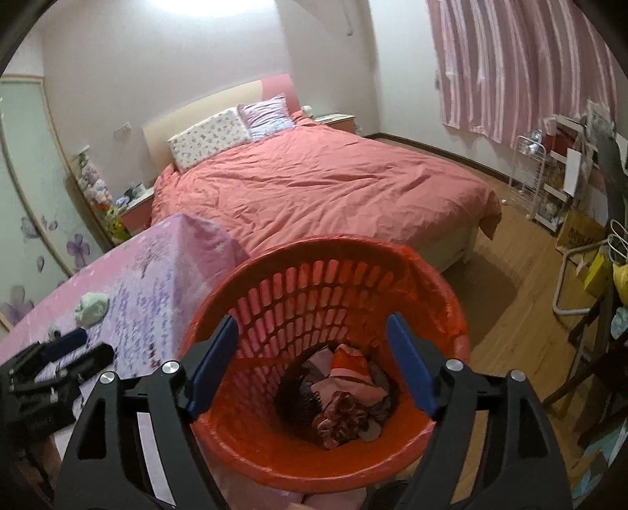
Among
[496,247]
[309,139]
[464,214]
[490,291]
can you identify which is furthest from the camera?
[309,139]

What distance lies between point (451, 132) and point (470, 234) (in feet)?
5.128

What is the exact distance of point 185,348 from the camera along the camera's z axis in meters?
0.205

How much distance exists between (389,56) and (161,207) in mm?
2636

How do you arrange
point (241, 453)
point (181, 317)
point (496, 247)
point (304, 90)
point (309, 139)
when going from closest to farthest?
point (241, 453) → point (181, 317) → point (496, 247) → point (309, 139) → point (304, 90)

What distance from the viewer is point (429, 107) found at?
191.1cm

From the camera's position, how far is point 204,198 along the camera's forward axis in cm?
115.1

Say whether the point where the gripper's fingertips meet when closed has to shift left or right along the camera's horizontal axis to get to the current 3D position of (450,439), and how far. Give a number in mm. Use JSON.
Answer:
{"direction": "right", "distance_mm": 34}

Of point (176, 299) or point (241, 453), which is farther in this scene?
point (176, 299)

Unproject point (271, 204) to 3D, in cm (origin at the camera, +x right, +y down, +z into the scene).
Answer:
(-16.5, -20.1, 93.3)

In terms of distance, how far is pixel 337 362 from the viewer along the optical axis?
0.387 meters

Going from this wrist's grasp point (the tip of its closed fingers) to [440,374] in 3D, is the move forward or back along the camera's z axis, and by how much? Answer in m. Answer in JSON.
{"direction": "back", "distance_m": 0.061}

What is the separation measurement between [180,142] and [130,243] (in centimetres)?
168.8

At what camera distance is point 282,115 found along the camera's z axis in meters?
1.932

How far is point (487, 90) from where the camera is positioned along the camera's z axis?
1.202m

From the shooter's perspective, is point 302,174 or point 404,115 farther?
point 404,115

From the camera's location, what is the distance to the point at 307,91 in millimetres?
2090

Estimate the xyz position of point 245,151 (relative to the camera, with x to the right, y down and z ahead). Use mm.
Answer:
(-513, -787, 1669)

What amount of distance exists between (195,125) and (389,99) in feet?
6.877

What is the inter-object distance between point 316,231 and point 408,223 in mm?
277

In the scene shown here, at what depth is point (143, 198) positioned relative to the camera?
1.622 meters

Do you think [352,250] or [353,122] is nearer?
[352,250]

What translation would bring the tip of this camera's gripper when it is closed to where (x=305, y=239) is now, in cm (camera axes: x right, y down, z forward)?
(-1.1, -5.5, 17.0)

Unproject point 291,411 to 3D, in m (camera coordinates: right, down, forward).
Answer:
(-0.037, 0.257, 0.339)

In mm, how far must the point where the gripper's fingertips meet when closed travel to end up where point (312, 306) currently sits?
231

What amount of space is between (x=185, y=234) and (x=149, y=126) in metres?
1.992

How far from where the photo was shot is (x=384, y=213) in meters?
0.714
